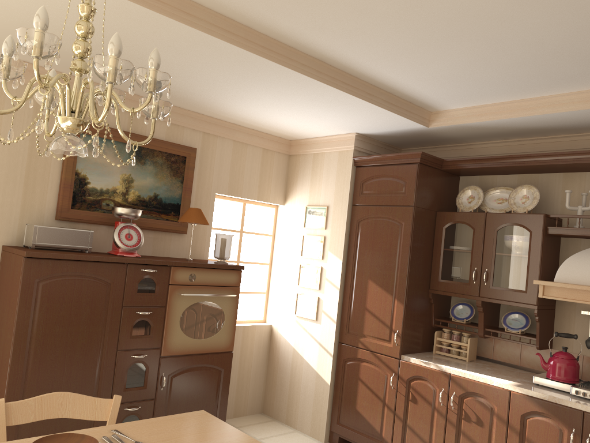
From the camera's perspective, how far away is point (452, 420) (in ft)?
11.0

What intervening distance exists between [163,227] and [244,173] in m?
0.91

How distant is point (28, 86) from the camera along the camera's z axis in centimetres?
131

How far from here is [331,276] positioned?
4.22 metres

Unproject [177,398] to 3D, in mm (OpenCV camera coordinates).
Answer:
(-804, 1212, 3505)

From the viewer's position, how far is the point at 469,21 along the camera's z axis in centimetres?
227

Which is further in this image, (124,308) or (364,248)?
(364,248)

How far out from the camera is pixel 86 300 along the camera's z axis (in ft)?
10.1

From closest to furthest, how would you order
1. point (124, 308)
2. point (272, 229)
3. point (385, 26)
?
point (385, 26)
point (124, 308)
point (272, 229)

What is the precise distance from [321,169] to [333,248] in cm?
72

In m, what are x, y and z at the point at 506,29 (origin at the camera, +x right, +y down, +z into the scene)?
(0.95, -0.87, 2.31)

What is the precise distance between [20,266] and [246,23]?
5.93 feet

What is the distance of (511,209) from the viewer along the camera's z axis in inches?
144

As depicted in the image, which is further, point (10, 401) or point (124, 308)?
point (124, 308)

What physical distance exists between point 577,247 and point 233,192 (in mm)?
2625

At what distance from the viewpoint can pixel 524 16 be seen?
7.13ft

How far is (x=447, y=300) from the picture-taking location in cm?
406

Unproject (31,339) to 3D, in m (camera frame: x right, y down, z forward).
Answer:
(-1.48, 0.66, 2.87)

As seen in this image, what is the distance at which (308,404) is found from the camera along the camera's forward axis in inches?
167

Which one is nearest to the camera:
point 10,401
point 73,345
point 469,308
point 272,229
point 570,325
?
point 10,401

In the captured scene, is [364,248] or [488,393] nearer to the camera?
[488,393]

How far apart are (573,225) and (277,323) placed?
2.52 meters

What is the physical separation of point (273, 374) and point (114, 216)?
2.03 m
